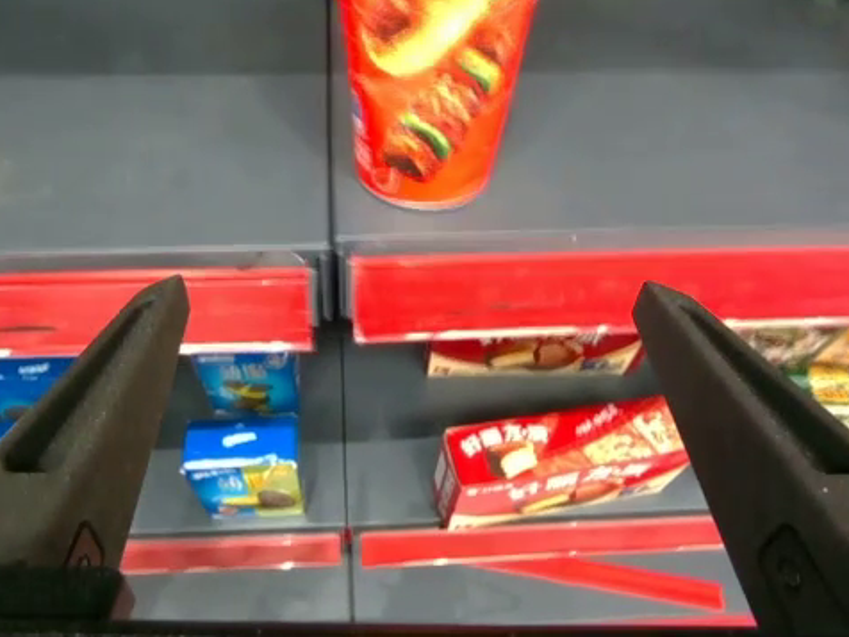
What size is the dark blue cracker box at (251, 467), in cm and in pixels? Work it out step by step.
Real span ≈ 9.6 cm
Edges: (182, 471), (296, 465)
Span in pixels = √((296 - 182)² + (471 - 465)²) = 114 px
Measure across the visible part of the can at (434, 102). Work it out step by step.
Real span ≈ 6.6 cm
Edges: (352, 102), (509, 102)
Span in pixels = 509 - 352 = 157 px
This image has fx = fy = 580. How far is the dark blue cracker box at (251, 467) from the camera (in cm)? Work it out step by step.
Distance from the camera = focal length × real span / span in pixels = 580 × 9.6 / 114 = 48.8 cm
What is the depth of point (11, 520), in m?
0.068
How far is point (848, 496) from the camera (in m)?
0.071
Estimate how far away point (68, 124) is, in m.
0.315
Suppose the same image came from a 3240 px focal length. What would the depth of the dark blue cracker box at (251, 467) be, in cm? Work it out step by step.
Distance from the camera = focal length × real span / span in pixels = 3240 × 9.6 / 114 = 272.8 cm
